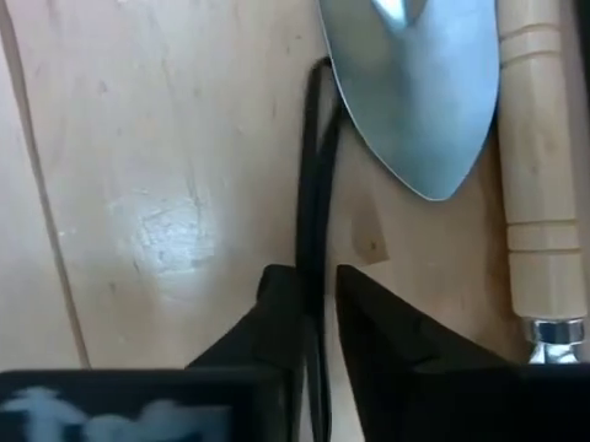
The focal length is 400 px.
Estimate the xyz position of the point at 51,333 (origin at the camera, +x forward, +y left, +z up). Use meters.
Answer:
(0.104, 0.065, -0.030)

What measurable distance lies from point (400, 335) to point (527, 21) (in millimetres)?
88

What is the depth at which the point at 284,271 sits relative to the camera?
0.337 ft

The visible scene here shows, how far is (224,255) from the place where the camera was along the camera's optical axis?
0.353 ft

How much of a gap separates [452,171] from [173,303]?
0.08 metres

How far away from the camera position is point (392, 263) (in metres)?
0.11

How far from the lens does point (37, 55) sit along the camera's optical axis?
10.3 centimetres

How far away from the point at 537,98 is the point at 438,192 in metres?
0.03

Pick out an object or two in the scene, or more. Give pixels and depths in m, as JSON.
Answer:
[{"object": "thin black strip", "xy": [314, 161], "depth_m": 0.107}]

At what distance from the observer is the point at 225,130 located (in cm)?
10.7

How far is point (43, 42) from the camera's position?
4.06 inches

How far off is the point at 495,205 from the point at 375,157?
0.121 ft

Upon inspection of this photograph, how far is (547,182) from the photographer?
100 millimetres

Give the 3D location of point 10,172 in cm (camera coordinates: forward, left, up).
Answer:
(10.3, 7.5, 1.3)

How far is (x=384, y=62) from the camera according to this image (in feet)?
0.34
